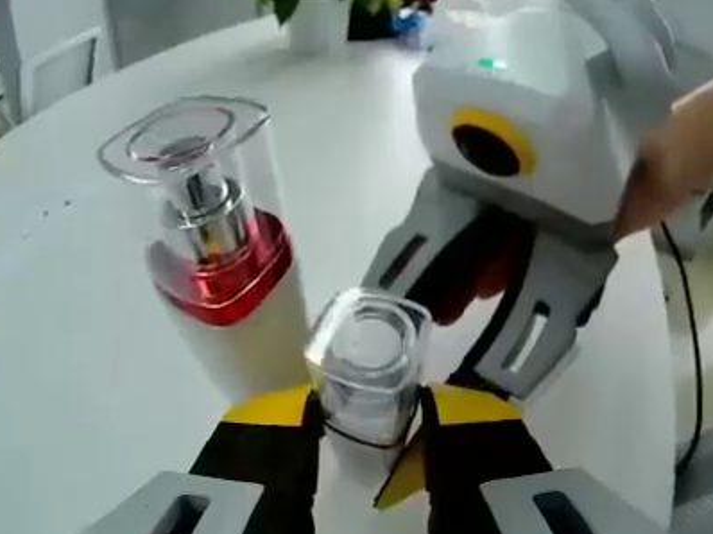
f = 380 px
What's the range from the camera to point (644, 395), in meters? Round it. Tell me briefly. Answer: The z-distance from the camera to point (644, 395) is 0.19 m.
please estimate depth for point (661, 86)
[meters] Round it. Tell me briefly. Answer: Point (661, 86) sits 0.07 m from the camera.
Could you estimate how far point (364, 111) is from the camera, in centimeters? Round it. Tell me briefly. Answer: The depth of point (364, 111) is 49 cm.
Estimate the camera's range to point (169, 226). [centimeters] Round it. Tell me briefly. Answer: Relative to the camera, point (169, 226) sits at a depth of 9 cm.
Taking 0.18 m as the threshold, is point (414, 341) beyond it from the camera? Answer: no
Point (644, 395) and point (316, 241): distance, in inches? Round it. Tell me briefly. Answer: The 3D distance between point (644, 395) and point (316, 241) comes to 11 in.
